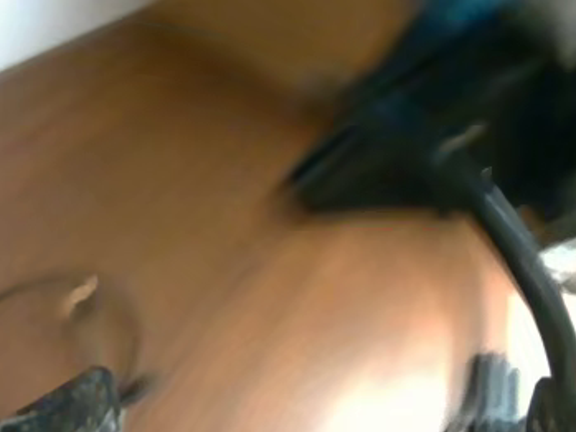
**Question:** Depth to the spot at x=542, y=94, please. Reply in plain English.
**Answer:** It's roughly 15.8 cm from the lens.

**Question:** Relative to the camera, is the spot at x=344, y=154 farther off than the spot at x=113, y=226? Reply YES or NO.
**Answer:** NO.

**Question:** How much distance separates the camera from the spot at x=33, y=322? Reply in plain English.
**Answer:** 54.2 cm.

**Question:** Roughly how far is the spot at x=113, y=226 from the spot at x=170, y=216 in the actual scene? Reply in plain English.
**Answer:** I get 7.4 cm.

